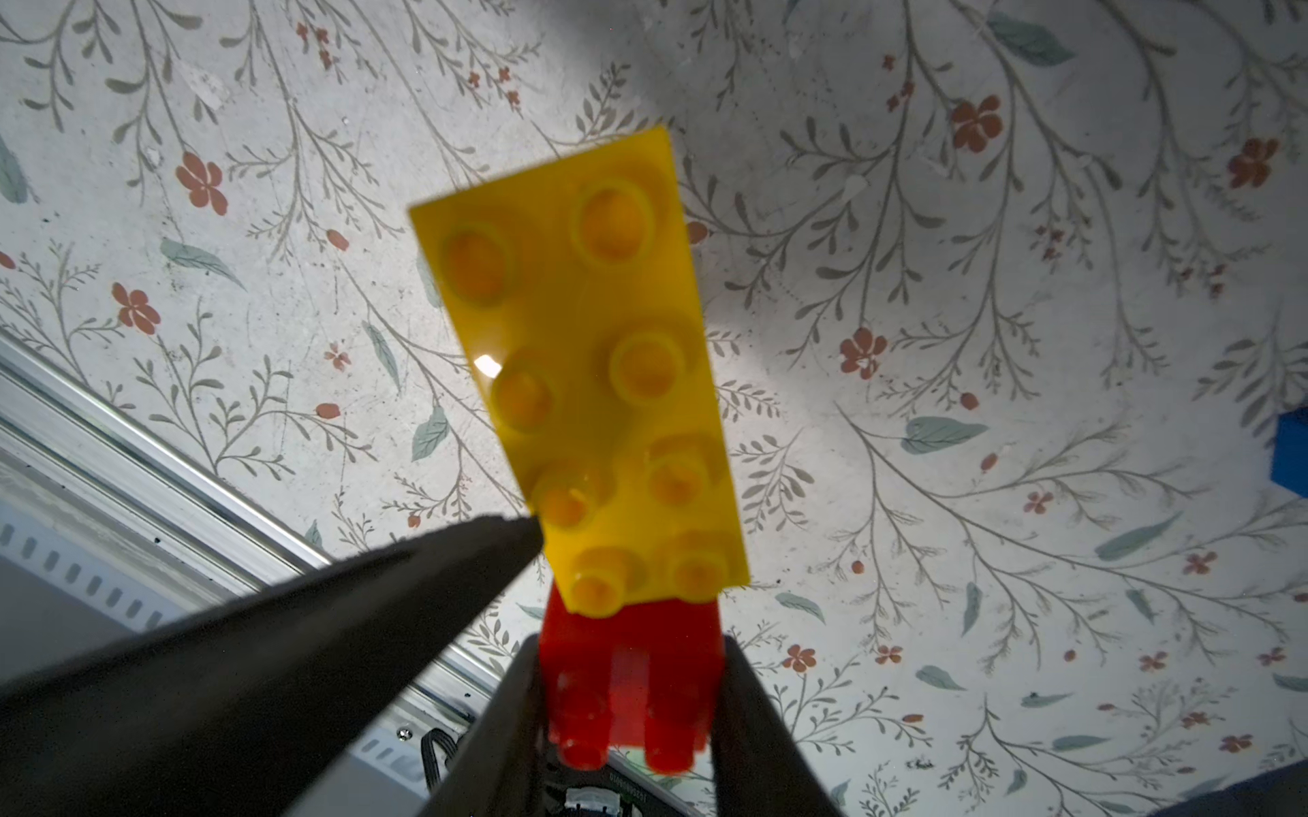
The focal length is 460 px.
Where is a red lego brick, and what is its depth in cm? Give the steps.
Location: (633, 668)
Opposite edges: (543, 676), (717, 691)
Size in the image = √((717 − 543)² + (691 − 676)²) = 175 px
Real size ≈ 3.1 cm
Depth = focal length × real size / size in the image = 460 × 3.1 / 175 = 8.1 cm
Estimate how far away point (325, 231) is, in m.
0.170
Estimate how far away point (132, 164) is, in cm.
16.3
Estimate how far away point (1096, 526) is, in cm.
20.7
